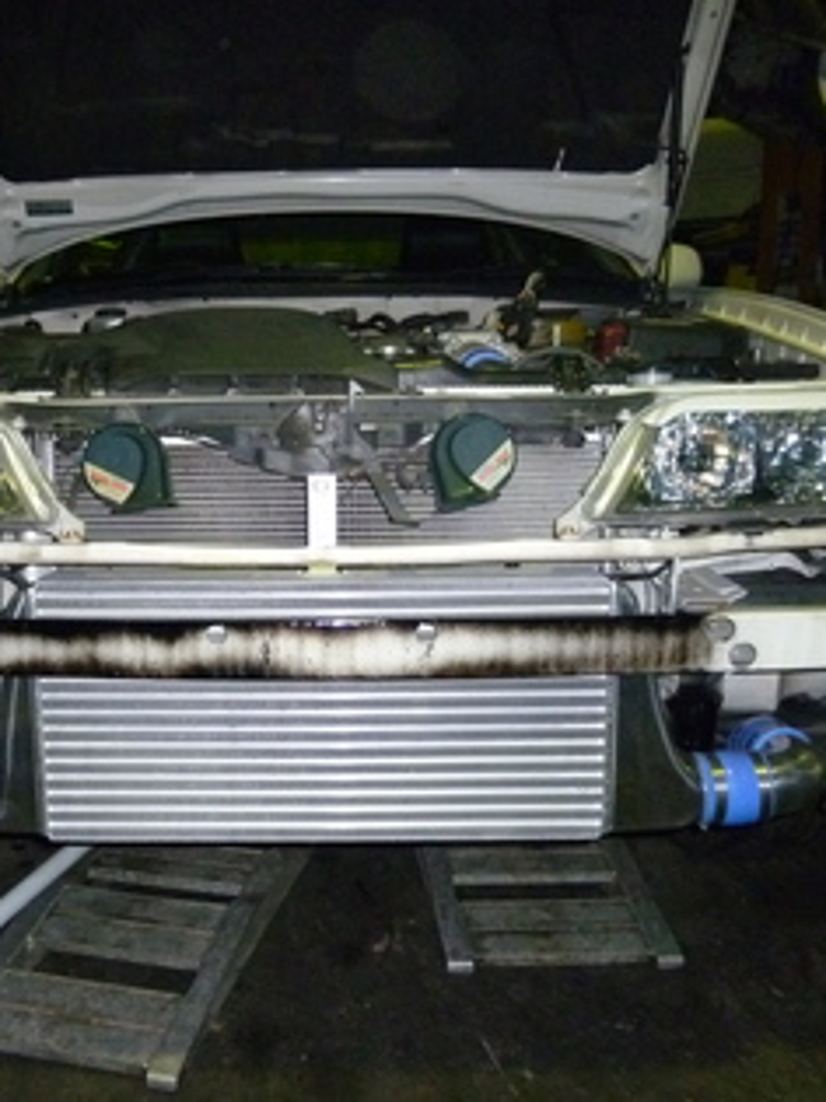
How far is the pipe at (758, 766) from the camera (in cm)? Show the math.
Edge pixels: (696, 773), (823, 773)
Physical size ≈ 14.7 cm
Size in the image = 823 - 696 = 127 px
Focal length ≈ 1020 px
Depth = focal length · physical size / size in the image = 1020 · 14.7 / 127 = 118.1 cm
